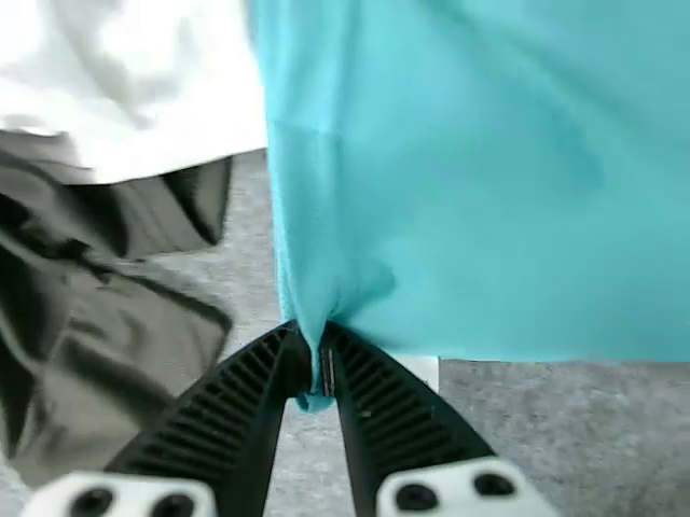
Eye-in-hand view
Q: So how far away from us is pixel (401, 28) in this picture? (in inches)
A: 5.4in
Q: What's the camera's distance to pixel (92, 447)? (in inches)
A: 7.2in
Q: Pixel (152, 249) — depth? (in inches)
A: 7.1in
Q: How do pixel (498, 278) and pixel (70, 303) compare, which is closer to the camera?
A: pixel (498, 278)
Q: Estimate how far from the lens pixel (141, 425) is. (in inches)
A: 7.1in
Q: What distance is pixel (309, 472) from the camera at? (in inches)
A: 8.1in
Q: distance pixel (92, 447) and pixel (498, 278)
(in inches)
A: 6.2in
